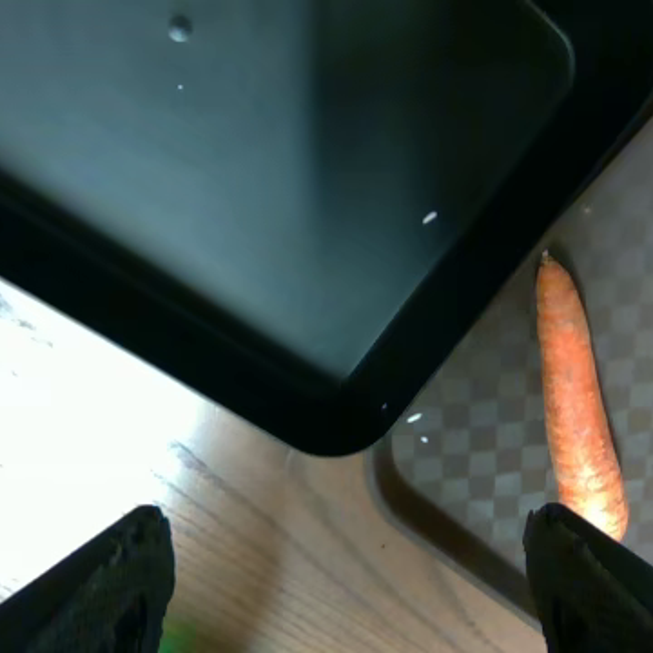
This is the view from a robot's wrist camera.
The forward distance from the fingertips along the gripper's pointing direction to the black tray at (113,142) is 5.6 inches.
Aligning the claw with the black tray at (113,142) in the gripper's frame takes 3.2 inches to the left and 1.6 inches up.
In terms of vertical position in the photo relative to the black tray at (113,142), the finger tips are further down.
